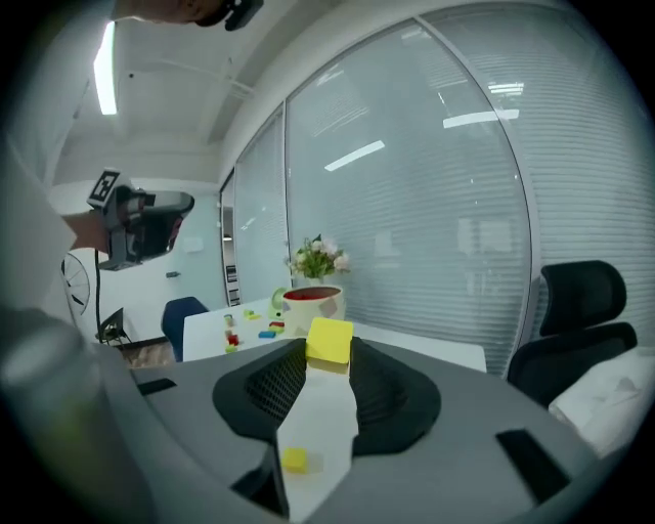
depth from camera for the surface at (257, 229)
It's about 126.0 centimeters away.
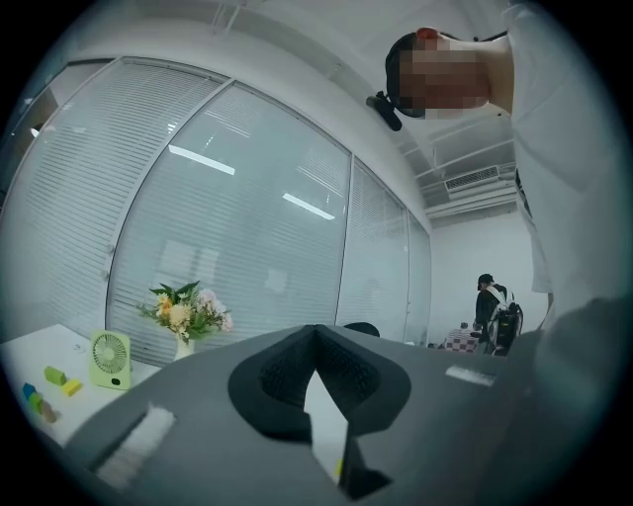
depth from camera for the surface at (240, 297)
It's about 56.3 centimeters away.
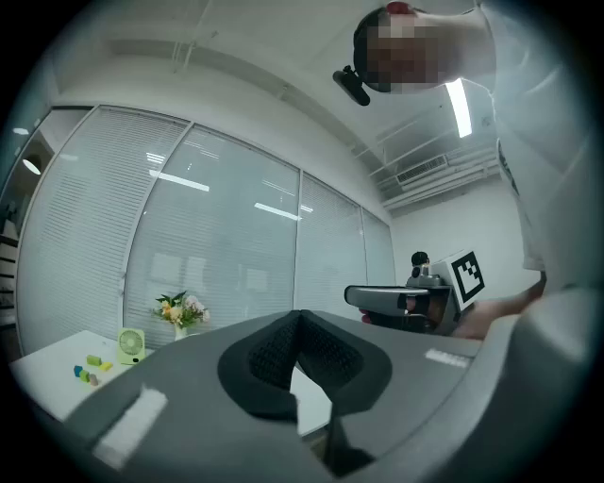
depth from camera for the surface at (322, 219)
It's about 142.1 centimeters away.
